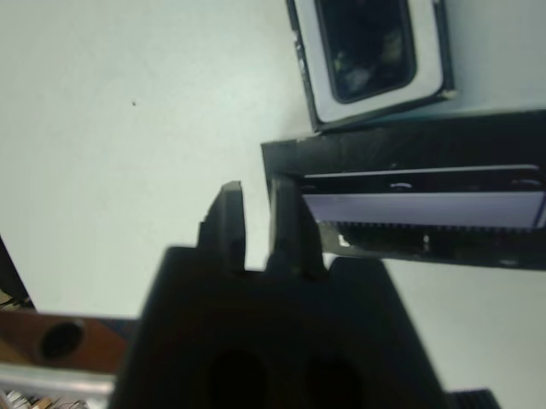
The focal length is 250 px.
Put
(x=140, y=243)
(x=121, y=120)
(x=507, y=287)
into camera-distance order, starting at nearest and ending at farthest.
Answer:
(x=507, y=287) → (x=121, y=120) → (x=140, y=243)

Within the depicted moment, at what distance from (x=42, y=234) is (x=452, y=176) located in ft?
1.288

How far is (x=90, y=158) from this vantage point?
0.207 metres

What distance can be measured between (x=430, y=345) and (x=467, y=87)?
0.123m

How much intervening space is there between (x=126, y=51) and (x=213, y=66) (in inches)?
2.59

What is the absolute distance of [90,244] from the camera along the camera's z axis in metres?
0.254

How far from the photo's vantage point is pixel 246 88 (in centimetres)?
12.9

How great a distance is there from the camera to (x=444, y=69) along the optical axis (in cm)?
7.7

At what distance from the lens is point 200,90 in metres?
0.141

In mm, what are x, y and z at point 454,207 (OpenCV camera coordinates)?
(67, 1, 86)

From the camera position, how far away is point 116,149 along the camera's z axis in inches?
7.44

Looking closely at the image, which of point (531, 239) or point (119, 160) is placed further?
point (119, 160)

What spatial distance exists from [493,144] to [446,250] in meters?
0.039

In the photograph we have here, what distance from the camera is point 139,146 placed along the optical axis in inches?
6.96

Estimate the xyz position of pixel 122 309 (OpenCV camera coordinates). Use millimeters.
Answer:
(-145, 112, 270)

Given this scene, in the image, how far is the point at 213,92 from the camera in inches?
5.41

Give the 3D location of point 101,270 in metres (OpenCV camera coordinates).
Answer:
(-0.163, 0.067, 0.262)

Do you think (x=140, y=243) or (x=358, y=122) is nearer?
(x=358, y=122)

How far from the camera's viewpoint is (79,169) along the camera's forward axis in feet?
0.719

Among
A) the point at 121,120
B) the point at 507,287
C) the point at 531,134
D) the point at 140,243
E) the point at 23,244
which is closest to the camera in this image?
the point at 531,134

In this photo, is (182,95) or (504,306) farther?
(182,95)

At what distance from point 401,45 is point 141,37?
141 mm

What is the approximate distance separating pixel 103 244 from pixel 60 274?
0.130 meters
